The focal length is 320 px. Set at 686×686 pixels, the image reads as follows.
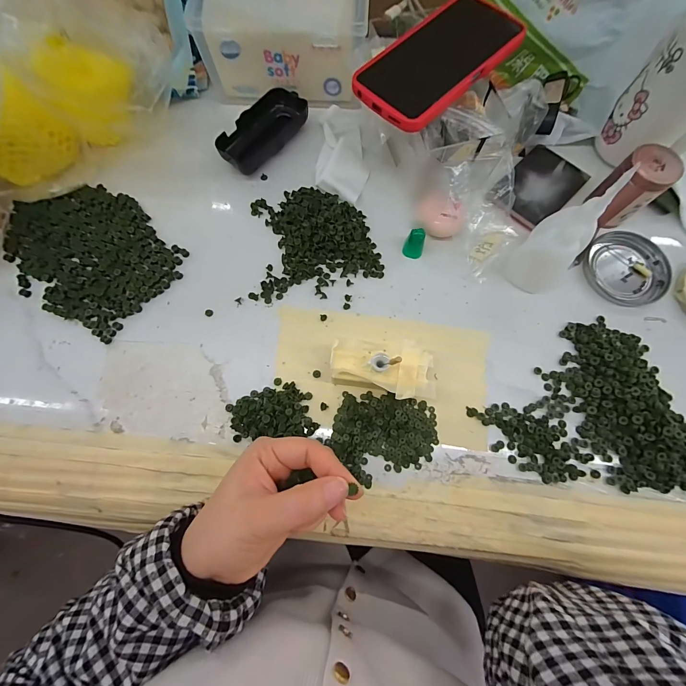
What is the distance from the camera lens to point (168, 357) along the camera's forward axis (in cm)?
30.9

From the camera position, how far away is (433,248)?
1.089 ft

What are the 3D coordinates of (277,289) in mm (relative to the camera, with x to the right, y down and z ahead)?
(-66, -53, 325)

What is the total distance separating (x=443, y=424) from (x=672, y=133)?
34.0cm

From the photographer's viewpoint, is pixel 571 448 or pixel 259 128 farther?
pixel 259 128

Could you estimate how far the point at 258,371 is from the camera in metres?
0.304

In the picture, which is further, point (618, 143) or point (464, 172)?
point (618, 143)

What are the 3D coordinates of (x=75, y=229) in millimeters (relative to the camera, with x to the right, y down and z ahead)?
(-281, -120, 340)

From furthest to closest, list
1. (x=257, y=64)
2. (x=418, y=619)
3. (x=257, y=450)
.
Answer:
(x=257, y=64) > (x=418, y=619) > (x=257, y=450)

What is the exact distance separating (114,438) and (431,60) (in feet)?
1.772

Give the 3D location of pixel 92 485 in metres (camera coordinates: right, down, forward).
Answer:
(-0.210, 0.120, 0.272)

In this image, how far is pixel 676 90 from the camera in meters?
0.286

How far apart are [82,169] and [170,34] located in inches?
6.75

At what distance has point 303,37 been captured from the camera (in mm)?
324

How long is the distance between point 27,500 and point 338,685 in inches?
11.16

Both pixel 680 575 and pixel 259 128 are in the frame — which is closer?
pixel 680 575

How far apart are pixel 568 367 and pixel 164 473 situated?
1.222 ft

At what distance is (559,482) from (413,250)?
9.69 inches

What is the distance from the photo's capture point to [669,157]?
289 mm

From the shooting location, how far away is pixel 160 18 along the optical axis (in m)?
0.334

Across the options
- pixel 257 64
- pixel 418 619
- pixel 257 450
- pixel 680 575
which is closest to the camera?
pixel 257 450

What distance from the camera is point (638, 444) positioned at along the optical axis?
10.79 inches

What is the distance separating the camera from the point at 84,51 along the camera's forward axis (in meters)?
0.257
